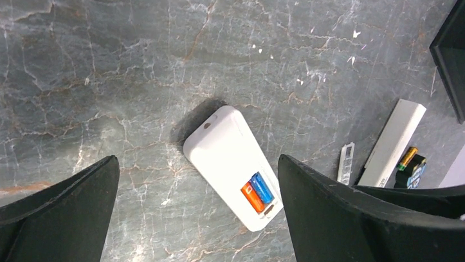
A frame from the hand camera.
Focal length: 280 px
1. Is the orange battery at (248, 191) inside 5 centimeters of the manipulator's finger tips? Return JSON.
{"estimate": false}
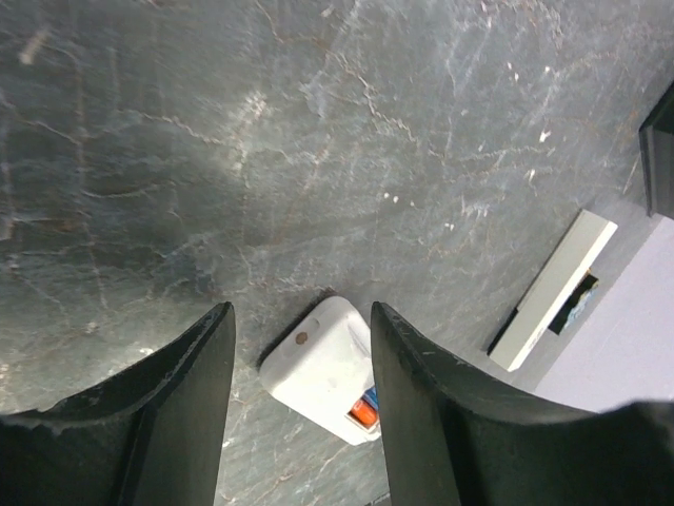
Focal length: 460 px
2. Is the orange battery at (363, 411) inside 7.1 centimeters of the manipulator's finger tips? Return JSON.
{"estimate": false}
